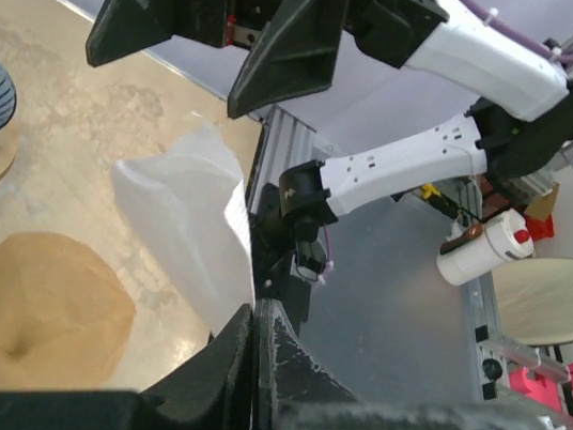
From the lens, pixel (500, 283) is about 157.4 centimetres away.
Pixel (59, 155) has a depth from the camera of 58.0 centimetres.
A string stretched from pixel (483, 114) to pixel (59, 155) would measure 51.5 centimetres.
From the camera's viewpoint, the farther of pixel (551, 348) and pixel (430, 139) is pixel (551, 348).
